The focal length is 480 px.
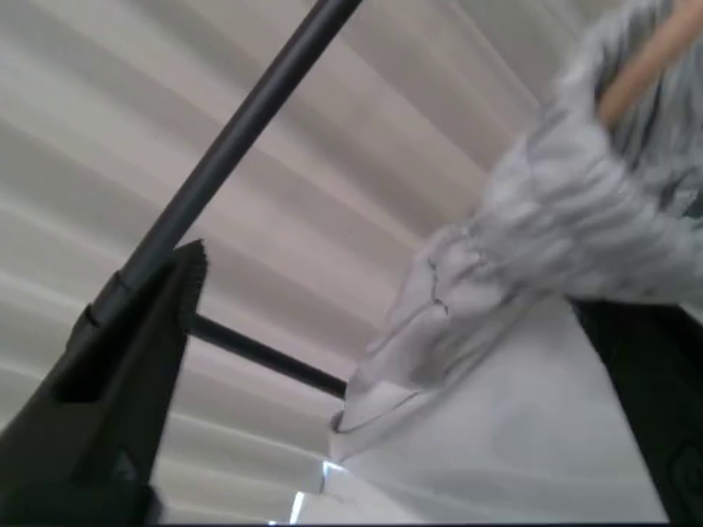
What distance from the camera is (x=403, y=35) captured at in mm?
996

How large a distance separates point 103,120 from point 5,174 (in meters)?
0.204

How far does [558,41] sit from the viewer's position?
3.534ft

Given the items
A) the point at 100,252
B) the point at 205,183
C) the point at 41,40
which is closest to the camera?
the point at 205,183

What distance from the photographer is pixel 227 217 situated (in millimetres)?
1118

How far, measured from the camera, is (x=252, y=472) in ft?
5.090

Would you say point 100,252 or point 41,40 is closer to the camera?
point 41,40

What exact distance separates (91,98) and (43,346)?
0.570m

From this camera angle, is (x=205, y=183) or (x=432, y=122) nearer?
(x=205, y=183)

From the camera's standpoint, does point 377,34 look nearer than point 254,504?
Yes

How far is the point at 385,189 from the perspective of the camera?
1.189m

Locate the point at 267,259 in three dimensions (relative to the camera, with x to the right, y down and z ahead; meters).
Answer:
(-0.216, -0.008, 1.212)

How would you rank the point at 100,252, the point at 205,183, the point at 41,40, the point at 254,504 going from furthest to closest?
the point at 254,504
the point at 100,252
the point at 41,40
the point at 205,183

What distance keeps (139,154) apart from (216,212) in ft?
0.726

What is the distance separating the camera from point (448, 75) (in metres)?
1.083

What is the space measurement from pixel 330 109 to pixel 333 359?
2.298 ft

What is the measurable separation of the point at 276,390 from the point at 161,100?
3.039ft

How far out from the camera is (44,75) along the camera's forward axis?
79.5 centimetres

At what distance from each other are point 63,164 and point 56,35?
8.86 inches

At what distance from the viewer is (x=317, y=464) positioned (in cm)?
161.9

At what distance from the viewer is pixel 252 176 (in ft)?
3.546

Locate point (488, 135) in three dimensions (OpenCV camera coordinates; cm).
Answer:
(34.8, -32.5, 120.3)

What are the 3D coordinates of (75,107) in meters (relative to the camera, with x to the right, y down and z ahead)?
(-0.495, -0.280, 0.834)
